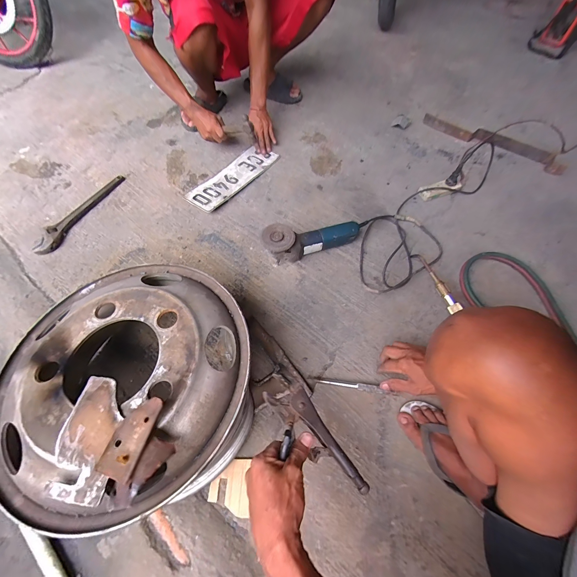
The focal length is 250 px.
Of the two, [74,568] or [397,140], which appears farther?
[397,140]

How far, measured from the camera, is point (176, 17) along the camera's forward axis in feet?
2.40

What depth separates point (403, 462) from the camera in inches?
20.31

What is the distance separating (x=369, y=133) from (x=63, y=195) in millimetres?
1219

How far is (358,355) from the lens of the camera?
0.62 meters

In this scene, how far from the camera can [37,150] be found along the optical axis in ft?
3.56

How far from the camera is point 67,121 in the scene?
3.930 feet

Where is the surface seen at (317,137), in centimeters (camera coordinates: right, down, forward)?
(12.1, -62.4, 105.1)

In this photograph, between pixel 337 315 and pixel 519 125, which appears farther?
pixel 519 125

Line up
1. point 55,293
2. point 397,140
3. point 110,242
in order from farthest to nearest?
point 397,140 > point 110,242 > point 55,293

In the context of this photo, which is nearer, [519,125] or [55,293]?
[55,293]

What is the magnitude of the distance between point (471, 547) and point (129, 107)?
192.3 centimetres

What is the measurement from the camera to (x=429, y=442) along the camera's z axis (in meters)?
0.49

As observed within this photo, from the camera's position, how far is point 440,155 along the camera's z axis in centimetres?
98.2

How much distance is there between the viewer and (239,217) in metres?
0.86

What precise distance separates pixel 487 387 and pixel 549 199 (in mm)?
1029

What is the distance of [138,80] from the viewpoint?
136.2cm

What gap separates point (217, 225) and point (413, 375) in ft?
2.29

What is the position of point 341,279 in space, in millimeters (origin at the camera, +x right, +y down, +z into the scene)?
(151, -26, 731)

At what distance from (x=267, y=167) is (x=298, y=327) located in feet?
2.16

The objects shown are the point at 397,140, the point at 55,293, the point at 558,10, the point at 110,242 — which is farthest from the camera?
the point at 558,10

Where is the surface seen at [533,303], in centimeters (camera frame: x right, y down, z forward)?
(65.6, 4.0, 68.1)

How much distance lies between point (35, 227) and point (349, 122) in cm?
124.5
